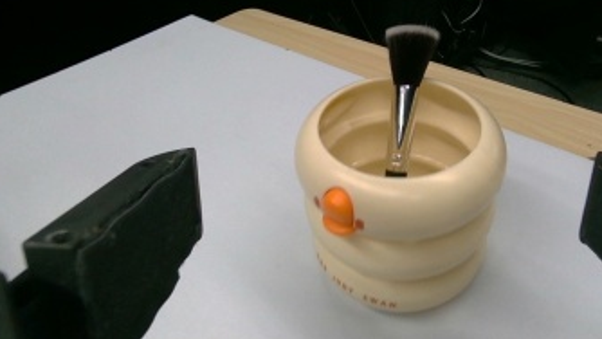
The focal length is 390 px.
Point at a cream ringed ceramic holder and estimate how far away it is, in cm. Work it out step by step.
Pixel: (401, 228)
Endpoints: (305, 194), (494, 194)
Apparent span = 494 - 305 = 189 px
True span ≈ 8.4 cm
Distance from the camera = focal length · true span / apparent span = 390 · 8.4 / 189 = 17.3 cm
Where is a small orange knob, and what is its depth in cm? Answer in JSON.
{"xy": [336, 206], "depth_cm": 16.2}
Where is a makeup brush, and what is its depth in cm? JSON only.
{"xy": [411, 38], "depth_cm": 19.8}
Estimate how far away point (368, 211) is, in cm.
16.0
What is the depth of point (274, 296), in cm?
22.7
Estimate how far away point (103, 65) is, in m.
0.47
